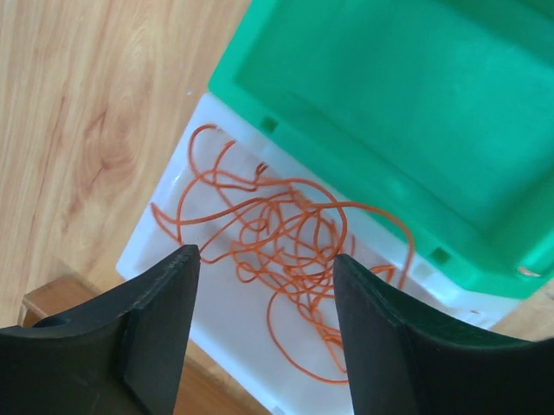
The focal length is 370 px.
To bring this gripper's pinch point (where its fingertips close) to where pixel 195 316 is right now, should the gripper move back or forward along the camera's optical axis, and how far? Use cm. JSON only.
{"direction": "forward", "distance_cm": 6.1}

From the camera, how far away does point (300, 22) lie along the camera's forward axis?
179 mm

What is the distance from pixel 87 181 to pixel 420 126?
0.867ft

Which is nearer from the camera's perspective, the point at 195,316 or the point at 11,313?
the point at 195,316

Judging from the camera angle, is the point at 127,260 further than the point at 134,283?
Yes

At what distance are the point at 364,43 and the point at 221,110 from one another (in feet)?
0.324

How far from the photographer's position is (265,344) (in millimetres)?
222

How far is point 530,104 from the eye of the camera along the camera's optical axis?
192 mm

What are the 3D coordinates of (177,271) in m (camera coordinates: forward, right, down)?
(0.115, -0.031, 0.020)

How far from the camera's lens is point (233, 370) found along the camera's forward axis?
0.666ft

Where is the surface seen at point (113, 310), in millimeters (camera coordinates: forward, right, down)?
(81, -36, 23)

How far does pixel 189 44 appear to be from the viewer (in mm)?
253

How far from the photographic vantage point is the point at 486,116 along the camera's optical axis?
20.0cm

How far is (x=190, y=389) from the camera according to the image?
303 millimetres

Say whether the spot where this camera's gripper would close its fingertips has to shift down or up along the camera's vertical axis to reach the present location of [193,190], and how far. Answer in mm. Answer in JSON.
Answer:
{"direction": "up", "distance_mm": 29}

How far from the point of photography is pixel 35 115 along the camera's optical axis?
0.318 meters

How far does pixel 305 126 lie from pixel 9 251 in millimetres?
363

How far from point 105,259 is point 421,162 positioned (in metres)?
0.273

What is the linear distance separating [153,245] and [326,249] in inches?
4.31

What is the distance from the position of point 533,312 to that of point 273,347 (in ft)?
0.500

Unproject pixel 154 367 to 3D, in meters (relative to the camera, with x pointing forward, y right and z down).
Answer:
(0.094, -0.031, 0.041)

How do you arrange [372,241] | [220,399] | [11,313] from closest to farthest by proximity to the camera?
[372,241] → [220,399] → [11,313]

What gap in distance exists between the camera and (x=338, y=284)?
0.444 feet

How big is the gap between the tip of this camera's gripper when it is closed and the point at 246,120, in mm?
61

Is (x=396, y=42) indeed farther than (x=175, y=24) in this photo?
No

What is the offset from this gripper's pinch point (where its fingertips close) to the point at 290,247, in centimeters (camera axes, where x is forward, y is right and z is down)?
(10.7, 1.4, 0.7)

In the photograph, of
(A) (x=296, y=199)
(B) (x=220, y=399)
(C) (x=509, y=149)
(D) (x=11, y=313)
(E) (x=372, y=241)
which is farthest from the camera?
(D) (x=11, y=313)
